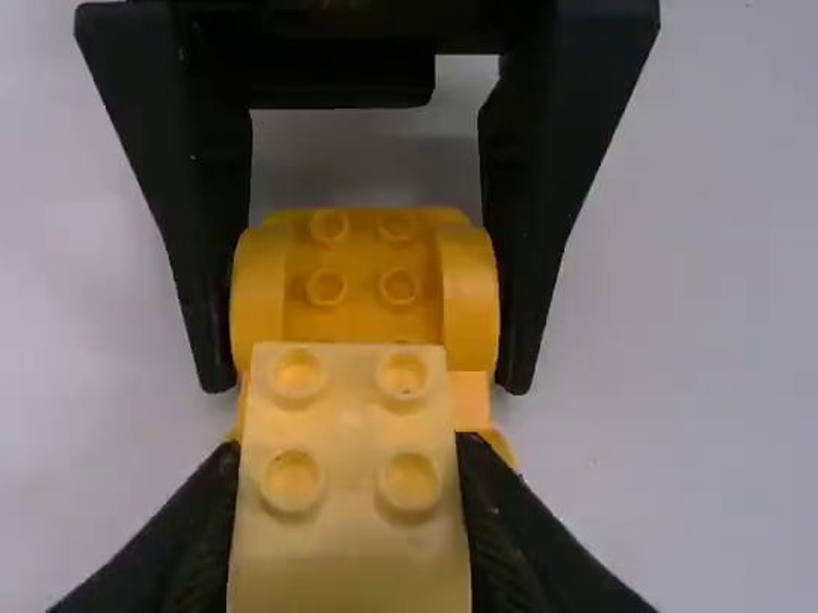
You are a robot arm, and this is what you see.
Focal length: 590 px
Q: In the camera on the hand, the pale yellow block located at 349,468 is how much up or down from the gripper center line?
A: Up: 0.8 cm
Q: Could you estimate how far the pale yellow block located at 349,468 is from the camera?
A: Approximately 8.5 cm
